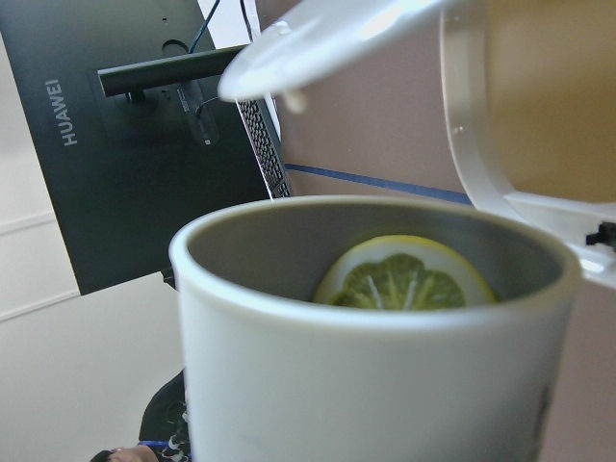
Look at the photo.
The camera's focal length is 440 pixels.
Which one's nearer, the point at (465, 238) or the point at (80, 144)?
the point at (465, 238)
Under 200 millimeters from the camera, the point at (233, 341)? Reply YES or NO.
YES
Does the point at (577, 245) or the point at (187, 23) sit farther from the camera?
the point at (187, 23)
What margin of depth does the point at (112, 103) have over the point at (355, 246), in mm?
583 millimeters
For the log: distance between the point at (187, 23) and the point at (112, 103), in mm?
213 millimeters
